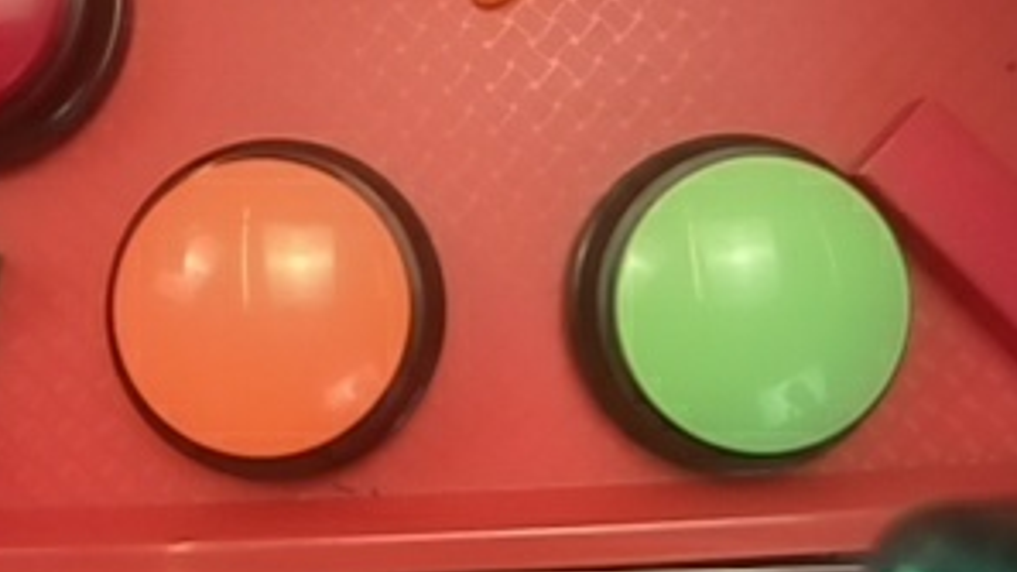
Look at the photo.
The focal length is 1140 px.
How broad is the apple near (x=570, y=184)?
I can't tell, because I don't see any apple.

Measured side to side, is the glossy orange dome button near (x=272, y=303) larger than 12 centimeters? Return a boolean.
False

